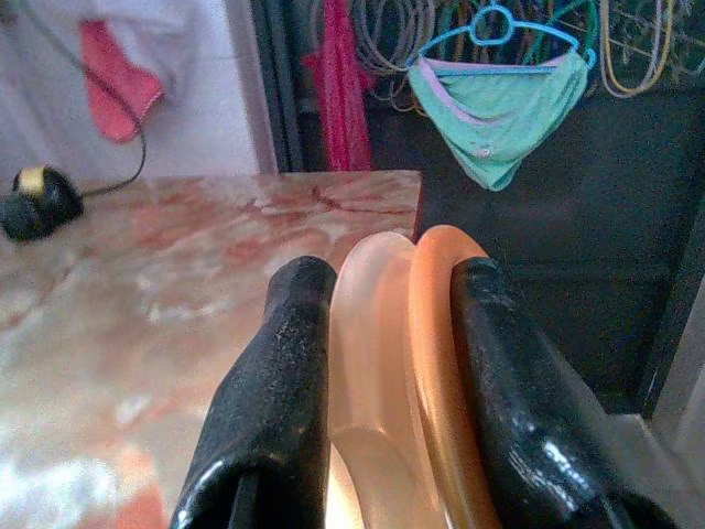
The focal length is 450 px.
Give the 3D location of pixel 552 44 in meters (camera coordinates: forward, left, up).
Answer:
(0.651, -0.287, 0.322)

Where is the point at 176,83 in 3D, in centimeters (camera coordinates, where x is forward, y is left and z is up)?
(71.9, 29.2, 29.3)

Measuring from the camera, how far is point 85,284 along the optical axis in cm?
42.3

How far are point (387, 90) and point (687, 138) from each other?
0.536 metres

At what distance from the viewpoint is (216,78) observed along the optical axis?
73.8cm

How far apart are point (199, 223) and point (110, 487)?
34.6 cm

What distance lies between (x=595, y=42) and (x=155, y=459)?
2.556 ft

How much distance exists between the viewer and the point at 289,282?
94mm

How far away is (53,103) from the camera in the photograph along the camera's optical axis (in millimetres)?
755

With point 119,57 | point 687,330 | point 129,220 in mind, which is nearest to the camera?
point 129,220

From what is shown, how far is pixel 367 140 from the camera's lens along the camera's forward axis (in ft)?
2.451

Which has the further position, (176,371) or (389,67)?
(389,67)

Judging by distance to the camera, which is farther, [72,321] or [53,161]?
[53,161]

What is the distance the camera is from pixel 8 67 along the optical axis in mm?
690

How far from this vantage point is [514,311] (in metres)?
0.075

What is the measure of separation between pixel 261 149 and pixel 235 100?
9.3 cm

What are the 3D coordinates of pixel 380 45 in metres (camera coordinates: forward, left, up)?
(0.724, -0.038, 0.355)

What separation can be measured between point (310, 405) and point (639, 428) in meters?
1.315

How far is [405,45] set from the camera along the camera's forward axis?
712 mm

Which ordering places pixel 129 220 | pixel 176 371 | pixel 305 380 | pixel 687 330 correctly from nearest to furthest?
1. pixel 305 380
2. pixel 176 371
3. pixel 129 220
4. pixel 687 330

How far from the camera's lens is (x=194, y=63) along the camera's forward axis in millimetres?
725

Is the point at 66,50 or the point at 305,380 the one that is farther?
the point at 66,50

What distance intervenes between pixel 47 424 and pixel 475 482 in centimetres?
29.9
